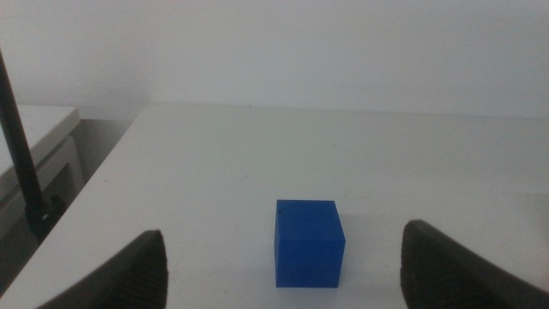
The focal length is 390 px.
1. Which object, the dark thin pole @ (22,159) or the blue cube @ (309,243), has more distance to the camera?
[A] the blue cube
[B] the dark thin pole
[B] the dark thin pole
